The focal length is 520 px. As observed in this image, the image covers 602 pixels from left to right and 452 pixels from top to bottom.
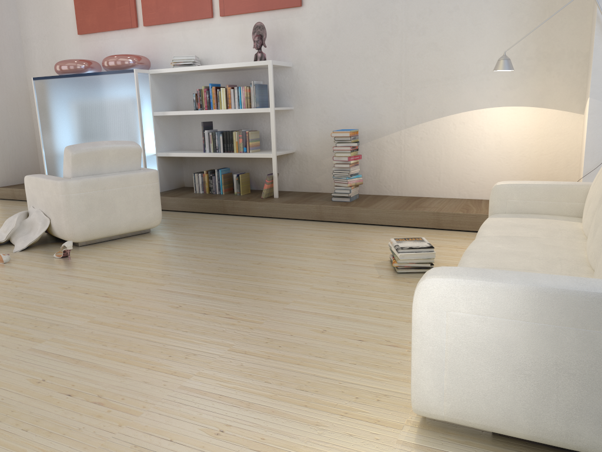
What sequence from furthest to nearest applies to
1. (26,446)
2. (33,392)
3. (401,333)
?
(401,333) → (33,392) → (26,446)

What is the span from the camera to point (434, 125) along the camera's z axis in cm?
508

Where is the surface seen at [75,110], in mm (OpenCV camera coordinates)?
(-2685, -1376, 6208)

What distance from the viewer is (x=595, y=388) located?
1.46 metres

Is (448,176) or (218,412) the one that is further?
(448,176)

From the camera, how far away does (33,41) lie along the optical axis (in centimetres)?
721

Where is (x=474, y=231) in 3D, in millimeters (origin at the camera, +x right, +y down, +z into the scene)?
(1478, 43, 4436)

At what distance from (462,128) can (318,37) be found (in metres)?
1.76

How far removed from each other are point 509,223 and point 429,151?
224 centimetres

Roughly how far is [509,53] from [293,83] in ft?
7.18

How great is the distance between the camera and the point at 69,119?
6278 mm

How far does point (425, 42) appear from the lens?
496cm

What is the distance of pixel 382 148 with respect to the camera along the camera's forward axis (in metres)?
5.36

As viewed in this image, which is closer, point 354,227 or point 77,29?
point 354,227

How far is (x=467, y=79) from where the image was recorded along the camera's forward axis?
4.87m

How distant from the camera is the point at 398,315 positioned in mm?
2747

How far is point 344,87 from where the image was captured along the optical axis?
5.40m

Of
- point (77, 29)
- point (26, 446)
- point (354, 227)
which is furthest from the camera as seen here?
point (77, 29)

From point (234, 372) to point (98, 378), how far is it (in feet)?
1.88

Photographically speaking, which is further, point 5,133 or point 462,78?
point 5,133

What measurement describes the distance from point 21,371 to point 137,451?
2.95 feet

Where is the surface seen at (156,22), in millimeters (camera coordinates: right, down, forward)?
(-1718, -2424, 6204)

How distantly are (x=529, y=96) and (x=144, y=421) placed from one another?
4.25m
